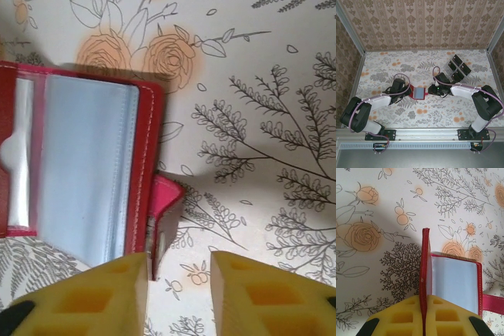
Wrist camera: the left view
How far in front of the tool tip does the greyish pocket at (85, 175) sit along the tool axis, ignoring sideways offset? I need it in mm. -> 65 mm forward.
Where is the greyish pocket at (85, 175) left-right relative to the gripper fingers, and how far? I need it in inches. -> From here, 1.8 in to the left.
